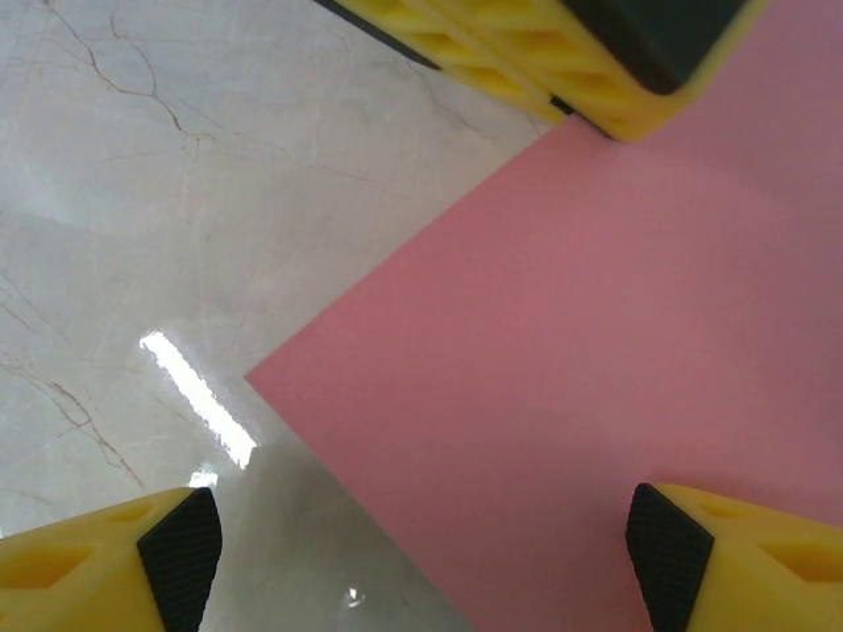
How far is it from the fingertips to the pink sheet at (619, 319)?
Roughly 5.3 centimeters.
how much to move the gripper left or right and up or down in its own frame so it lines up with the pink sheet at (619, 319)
3.9 centimeters right, 2.7 centimeters up.
